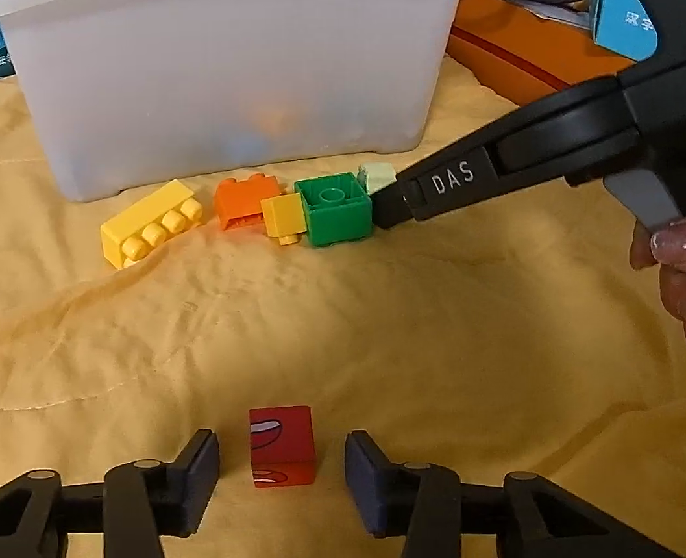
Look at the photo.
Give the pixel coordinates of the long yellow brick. column 152, row 225
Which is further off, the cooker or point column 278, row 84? not in frame
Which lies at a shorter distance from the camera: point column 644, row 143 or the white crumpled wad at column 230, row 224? white crumpled wad not found
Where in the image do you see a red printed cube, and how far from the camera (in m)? column 282, row 445, 0.141 meters
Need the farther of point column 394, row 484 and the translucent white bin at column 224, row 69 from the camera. the translucent white bin at column 224, row 69
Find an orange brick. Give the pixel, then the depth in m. column 246, row 199, 0.232 meters
